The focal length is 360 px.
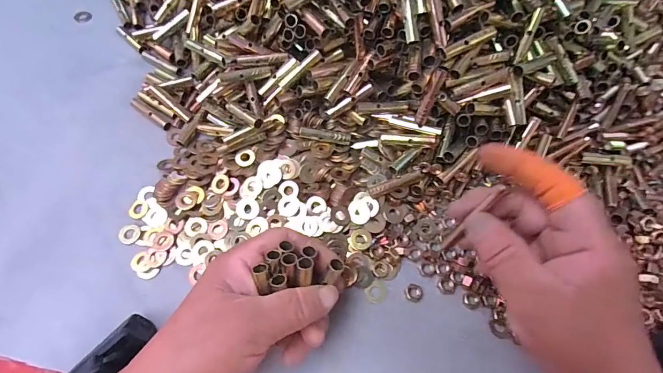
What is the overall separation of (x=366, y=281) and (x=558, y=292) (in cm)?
13.1

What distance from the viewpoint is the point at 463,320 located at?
0.266 metres

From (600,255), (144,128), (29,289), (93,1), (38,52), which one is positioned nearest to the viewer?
(600,255)

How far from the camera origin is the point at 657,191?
30.6 cm

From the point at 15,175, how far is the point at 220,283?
217 millimetres

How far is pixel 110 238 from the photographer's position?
27.9 cm

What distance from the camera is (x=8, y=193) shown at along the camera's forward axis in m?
0.279

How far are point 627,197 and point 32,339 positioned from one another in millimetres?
465

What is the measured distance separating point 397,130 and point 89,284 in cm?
26.5

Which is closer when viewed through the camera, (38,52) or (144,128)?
(144,128)

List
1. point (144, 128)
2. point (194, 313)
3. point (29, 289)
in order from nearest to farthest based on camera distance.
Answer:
point (194, 313) → point (29, 289) → point (144, 128)

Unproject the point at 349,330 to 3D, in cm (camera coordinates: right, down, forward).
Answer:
(1.3, 10.4, 26.0)

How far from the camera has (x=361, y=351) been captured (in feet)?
0.842

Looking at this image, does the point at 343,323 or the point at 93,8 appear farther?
the point at 93,8

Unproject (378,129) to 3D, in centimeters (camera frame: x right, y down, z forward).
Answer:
(4.1, -4.8, 30.7)

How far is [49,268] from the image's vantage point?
262 millimetres

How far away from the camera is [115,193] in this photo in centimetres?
29.4

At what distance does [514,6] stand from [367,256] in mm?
225

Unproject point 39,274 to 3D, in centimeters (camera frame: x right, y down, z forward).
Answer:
(-21.3, 6.4, 26.0)

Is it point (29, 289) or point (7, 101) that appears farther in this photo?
point (7, 101)

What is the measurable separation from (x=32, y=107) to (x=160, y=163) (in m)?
0.138

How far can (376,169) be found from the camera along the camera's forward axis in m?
0.295

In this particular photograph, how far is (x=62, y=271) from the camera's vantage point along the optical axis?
26.2 cm
